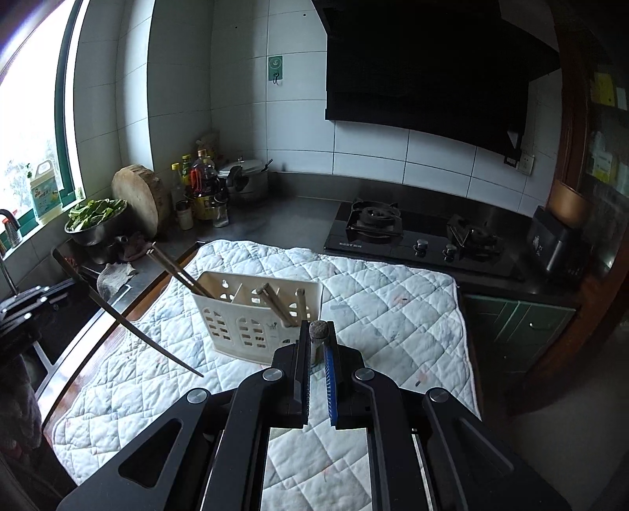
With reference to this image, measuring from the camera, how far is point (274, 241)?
2.646 feet

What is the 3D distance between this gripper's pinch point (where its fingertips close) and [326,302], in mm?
410

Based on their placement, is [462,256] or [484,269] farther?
[462,256]

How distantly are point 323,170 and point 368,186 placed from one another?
228mm

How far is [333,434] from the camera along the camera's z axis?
29.8 centimetres

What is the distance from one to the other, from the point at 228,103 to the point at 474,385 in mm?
1449

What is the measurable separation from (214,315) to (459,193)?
1148 mm

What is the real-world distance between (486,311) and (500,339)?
202mm

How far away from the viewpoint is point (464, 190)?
95.8 cm

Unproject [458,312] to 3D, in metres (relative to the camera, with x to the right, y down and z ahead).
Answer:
(0.345, 0.107, 0.495)

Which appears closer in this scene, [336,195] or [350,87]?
[350,87]

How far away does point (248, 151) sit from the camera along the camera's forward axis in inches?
44.02

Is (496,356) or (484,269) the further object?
(496,356)

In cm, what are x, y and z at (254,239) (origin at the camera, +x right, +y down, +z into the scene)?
(-20.1, -9.5, 80.7)

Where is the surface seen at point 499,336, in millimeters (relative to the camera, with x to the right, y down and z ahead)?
(723, 266, 706)

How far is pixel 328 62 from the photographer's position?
2.366 feet

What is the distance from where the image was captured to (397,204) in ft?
3.20

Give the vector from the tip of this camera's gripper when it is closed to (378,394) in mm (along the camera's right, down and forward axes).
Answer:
(19, 2, -65)

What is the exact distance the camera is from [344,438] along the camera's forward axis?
291mm

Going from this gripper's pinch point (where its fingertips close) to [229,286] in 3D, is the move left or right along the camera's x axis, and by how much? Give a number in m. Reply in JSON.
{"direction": "left", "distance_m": 0.141}

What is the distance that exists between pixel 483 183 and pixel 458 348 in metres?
0.92

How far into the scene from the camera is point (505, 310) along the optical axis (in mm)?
642

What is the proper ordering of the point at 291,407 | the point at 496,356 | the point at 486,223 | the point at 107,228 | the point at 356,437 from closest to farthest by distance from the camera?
the point at 291,407
the point at 356,437
the point at 107,228
the point at 496,356
the point at 486,223

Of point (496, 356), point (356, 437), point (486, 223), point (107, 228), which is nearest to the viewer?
point (356, 437)

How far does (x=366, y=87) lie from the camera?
760mm

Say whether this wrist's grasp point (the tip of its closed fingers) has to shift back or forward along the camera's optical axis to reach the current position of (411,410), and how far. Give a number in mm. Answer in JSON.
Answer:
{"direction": "back", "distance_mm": 67}

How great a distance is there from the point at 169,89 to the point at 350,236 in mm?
1012
